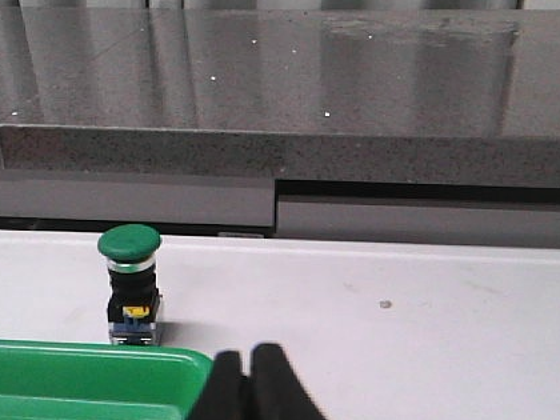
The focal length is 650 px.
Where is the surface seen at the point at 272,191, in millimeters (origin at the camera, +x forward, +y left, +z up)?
(546, 6, 16)

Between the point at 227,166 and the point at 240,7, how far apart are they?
610 millimetres

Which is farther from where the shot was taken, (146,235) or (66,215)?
(66,215)

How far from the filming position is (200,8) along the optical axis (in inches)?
40.62

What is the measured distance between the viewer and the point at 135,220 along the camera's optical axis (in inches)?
22.34

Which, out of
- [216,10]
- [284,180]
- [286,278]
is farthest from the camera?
[216,10]

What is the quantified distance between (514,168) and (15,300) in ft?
1.256

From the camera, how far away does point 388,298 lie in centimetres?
48.0

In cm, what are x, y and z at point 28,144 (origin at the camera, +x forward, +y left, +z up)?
(52.2, 20.3, 5.3)

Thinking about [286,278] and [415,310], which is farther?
[286,278]

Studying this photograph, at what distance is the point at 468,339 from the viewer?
17.26 inches

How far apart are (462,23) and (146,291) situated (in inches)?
27.95

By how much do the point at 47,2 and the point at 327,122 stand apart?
0.704m

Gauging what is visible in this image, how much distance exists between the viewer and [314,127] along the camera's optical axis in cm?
52.2

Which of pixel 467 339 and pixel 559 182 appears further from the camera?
pixel 559 182

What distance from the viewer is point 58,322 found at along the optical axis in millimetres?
445

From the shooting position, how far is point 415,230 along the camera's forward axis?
1.820ft

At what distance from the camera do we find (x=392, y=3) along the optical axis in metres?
1.089

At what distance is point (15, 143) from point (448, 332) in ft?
1.185

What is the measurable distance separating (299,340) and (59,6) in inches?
32.77

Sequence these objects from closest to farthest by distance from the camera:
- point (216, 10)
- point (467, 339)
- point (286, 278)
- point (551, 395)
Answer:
point (551, 395)
point (467, 339)
point (286, 278)
point (216, 10)

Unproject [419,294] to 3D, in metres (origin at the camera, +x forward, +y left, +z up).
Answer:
(0.486, -0.101, -0.061)

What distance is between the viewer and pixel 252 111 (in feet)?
1.843
